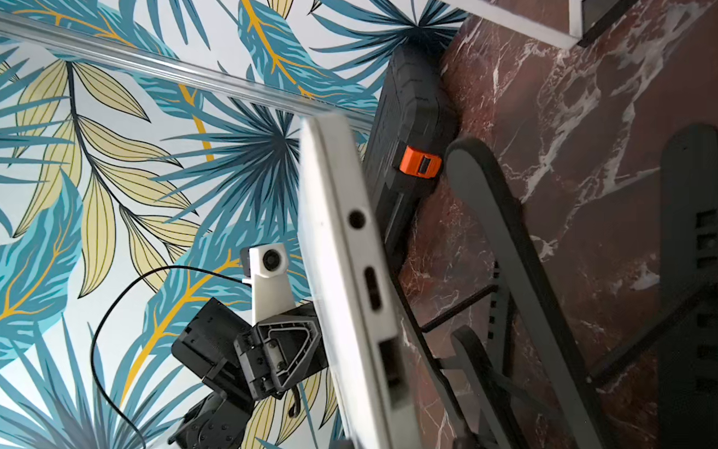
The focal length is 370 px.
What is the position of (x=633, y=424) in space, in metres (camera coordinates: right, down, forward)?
(0.154, 0.104, 0.185)

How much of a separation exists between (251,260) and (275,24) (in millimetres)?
495

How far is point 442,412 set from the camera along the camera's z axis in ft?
1.35

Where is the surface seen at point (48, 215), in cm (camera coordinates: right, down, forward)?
(-59.3, -1.2, 78.9)

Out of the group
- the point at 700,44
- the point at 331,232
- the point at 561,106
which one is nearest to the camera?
the point at 331,232

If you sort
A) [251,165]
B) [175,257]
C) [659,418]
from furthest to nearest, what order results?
[251,165]
[175,257]
[659,418]

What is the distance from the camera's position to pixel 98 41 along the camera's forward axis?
85.7 cm

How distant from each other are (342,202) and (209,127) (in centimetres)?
90.5

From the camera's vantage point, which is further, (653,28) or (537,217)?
(537,217)

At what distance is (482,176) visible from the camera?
134 millimetres

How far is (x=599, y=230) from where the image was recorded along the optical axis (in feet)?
0.77

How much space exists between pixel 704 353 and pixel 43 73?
1.11 meters

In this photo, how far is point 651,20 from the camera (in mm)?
224

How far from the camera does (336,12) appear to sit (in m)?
0.67

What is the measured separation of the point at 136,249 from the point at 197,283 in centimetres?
13.0

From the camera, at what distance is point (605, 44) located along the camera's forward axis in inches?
10.25

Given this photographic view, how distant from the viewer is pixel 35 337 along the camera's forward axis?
2.436 ft

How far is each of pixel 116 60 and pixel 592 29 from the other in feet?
3.05

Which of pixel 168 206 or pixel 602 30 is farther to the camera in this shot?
pixel 168 206

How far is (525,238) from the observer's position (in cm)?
13.2

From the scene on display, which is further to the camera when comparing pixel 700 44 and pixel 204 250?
pixel 204 250

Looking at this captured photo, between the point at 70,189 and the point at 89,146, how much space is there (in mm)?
91

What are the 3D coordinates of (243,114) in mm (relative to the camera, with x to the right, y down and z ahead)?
(-262, -237, 915)
